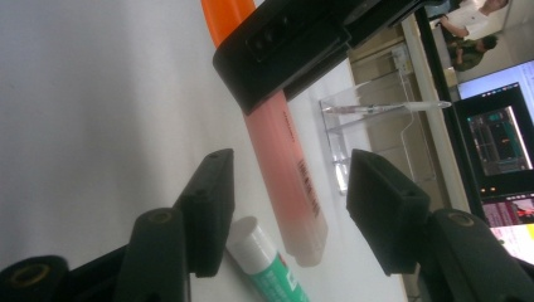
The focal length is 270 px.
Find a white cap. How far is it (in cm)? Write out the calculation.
Position in the image: (251, 248)
Edges: (233, 257), (264, 234)
Size in pixels = sqrt((264 - 233)**2 + (257 - 234)**2) = 39 px
Physical size ~ 2.3 cm
Depth = focal length * physical size / size in pixels = 270 * 2.3 / 39 = 15.9 cm
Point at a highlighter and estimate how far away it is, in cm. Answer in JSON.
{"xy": [301, 222], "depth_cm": 10.0}
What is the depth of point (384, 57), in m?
1.623
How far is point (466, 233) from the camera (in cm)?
6.2
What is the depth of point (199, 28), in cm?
20.8
